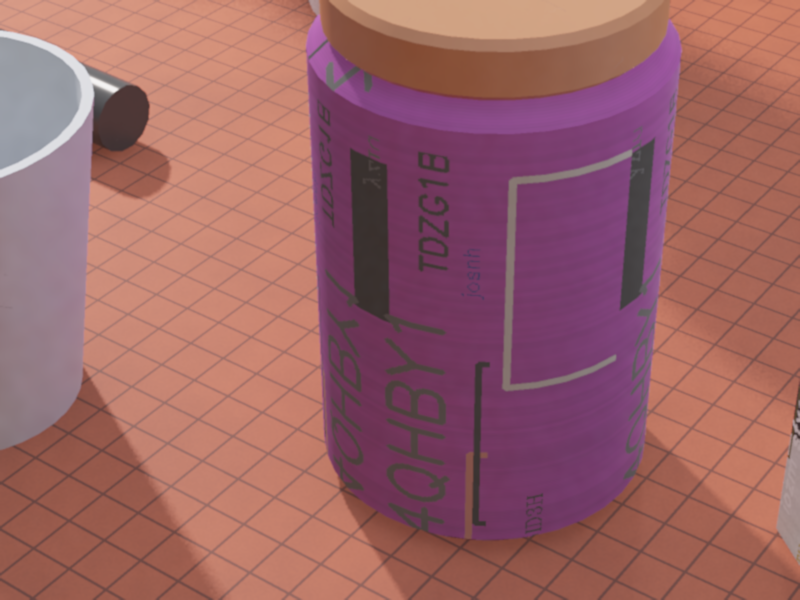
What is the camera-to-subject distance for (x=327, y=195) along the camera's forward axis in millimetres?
414

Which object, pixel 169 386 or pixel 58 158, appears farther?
pixel 169 386

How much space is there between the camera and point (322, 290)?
438mm

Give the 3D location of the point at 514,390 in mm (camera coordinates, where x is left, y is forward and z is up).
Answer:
(-28, 417, -22)

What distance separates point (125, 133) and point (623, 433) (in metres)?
0.25

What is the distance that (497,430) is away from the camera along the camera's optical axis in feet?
1.39

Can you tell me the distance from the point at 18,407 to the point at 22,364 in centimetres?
1.5

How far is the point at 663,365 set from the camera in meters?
0.51

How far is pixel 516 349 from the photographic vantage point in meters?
0.41

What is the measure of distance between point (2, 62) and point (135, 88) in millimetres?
120

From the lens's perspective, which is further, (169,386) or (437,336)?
(169,386)

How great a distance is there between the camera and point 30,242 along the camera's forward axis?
446mm

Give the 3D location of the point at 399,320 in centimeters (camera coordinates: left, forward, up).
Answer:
(0.0, 41.3, -0.5)

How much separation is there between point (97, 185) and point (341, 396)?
0.19 meters

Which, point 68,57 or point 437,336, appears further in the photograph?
point 68,57

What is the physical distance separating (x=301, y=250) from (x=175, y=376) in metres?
0.07

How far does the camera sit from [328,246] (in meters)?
0.42

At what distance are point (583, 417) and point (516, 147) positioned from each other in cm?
8.4

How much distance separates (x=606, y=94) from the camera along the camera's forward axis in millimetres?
382

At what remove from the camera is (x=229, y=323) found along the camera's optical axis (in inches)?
21.00

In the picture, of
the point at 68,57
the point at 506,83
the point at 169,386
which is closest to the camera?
the point at 506,83

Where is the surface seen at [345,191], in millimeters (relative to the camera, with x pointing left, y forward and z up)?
(13, 405, 25)

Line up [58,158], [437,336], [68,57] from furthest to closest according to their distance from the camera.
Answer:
[68,57] > [58,158] > [437,336]
